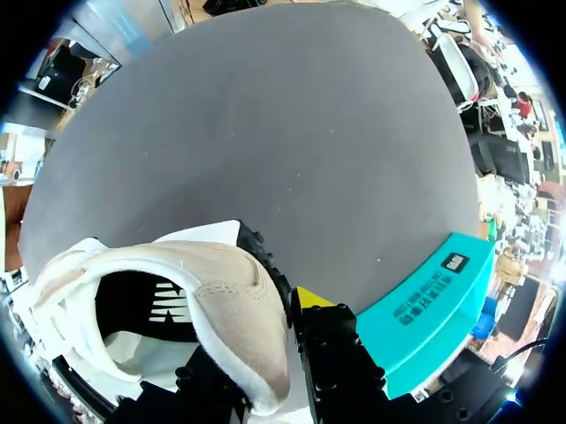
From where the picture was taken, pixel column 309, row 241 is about 263mm away.
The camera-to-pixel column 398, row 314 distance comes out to 243mm.
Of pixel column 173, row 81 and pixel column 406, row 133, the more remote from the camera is pixel column 406, row 133.
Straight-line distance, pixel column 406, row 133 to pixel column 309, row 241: 273mm.
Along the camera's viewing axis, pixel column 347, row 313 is 80mm out.
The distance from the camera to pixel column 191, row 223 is 234mm.
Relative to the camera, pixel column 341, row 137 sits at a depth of 251mm.
